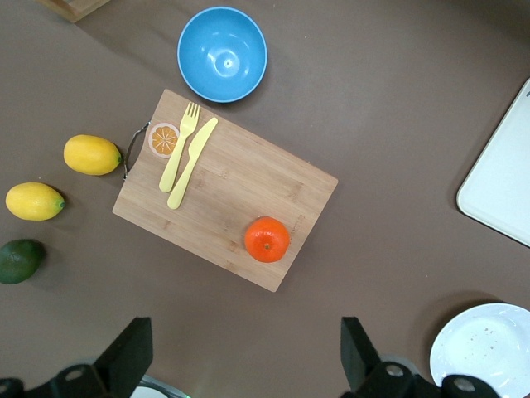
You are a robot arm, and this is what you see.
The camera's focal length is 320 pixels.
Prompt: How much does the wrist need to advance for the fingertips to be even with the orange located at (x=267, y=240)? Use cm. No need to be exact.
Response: ~35cm.

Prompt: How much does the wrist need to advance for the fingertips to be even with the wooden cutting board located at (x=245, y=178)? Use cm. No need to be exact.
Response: ~40cm.

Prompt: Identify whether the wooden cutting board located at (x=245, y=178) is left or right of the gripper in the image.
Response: Left.

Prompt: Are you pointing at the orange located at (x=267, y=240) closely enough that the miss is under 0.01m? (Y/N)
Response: N.

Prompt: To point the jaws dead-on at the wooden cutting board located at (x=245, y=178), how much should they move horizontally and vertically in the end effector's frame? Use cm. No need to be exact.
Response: Left: 3cm / up: 7cm.

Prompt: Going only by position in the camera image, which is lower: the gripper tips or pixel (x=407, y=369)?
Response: Pixel (x=407, y=369).

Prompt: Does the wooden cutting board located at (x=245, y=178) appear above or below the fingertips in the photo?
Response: Above.

